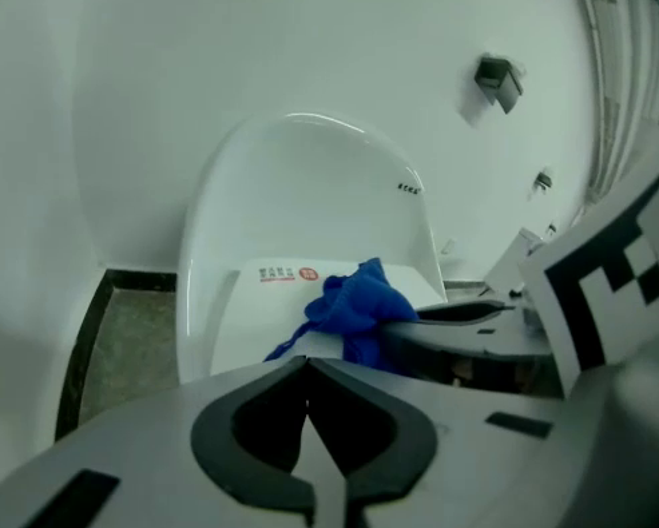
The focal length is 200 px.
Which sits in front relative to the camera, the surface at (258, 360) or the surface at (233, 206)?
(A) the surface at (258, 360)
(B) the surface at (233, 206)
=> (A)
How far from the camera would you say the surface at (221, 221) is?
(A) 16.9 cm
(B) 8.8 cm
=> (A)
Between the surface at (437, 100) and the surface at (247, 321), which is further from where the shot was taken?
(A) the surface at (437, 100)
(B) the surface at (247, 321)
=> (A)
